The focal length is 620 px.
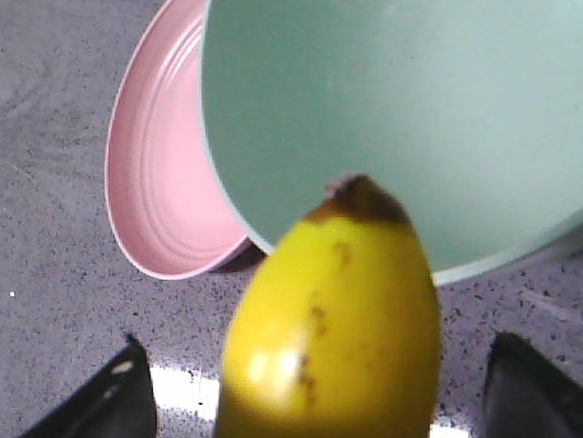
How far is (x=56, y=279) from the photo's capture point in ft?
1.717

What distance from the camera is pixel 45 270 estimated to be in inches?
21.39

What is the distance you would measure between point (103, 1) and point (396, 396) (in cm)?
56.1

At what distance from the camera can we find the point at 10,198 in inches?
25.04

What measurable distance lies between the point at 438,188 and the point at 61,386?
0.358 meters

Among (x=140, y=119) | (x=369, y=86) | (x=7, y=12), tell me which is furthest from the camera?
(x=7, y=12)

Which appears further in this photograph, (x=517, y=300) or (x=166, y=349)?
(x=166, y=349)

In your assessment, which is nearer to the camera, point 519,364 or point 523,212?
point 519,364

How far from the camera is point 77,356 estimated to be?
471 mm

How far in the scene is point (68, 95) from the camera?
585 millimetres

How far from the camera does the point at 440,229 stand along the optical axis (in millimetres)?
222

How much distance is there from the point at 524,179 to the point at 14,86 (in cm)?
62.2

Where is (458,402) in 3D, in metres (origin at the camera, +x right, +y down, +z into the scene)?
(0.065, 0.071, 0.242)

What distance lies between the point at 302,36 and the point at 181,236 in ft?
0.565

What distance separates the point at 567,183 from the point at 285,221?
99 millimetres

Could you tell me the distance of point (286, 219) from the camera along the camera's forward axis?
8.60 inches

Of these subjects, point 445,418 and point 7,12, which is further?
point 7,12

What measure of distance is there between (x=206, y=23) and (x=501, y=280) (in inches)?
6.20

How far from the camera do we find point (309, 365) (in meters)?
0.088

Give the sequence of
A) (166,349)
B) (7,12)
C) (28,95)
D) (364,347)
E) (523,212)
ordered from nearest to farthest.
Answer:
(364,347) → (523,212) → (166,349) → (28,95) → (7,12)

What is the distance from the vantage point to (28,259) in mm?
573

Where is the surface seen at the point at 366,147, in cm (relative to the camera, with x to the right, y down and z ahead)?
(3.1, -3.0, 26.0)

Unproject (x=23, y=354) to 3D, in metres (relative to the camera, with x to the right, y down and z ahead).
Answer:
(-0.226, 0.114, 0.539)
